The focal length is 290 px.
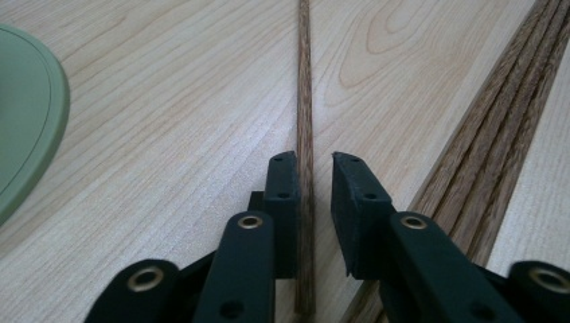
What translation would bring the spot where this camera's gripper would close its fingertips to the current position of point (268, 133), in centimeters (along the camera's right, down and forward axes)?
(-1.7, -2.0, 1.4)

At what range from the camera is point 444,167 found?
12.0cm

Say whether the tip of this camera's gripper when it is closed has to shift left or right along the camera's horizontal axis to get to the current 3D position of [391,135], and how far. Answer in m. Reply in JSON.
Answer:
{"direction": "right", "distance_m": 0.037}

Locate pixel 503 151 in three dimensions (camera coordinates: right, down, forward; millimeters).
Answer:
(93, -4, 123)

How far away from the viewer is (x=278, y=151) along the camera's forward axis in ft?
0.41

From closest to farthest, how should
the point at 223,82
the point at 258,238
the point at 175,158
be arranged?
1. the point at 258,238
2. the point at 175,158
3. the point at 223,82

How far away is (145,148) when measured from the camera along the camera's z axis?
4.84 inches

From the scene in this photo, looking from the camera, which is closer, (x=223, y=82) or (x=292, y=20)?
(x=223, y=82)

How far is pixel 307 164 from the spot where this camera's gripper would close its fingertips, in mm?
7

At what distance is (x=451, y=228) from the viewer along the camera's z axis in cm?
10.7

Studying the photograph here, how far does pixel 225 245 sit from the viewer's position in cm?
6.2

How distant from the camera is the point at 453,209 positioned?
111 millimetres

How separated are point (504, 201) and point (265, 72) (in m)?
0.12

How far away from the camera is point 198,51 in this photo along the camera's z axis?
0.15 metres

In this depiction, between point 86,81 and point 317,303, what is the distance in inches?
5.73

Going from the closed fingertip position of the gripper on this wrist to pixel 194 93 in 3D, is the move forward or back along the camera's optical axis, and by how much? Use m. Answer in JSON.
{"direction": "forward", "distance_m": 0.025}

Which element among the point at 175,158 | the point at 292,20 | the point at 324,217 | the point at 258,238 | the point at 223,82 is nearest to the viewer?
the point at 258,238

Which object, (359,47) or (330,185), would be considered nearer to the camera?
(330,185)

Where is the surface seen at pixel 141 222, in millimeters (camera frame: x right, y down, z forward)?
(-53, 22, 107)

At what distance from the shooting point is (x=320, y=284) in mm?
97

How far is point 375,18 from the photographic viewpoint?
170 mm

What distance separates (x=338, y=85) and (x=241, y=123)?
0.168ft

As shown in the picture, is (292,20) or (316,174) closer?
(316,174)

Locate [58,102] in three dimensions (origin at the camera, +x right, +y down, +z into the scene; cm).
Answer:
(-10.2, -2.6, 12.9)

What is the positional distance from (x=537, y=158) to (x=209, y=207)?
138mm

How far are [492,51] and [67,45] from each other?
9.01 inches

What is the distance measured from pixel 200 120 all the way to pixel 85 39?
3.51 inches
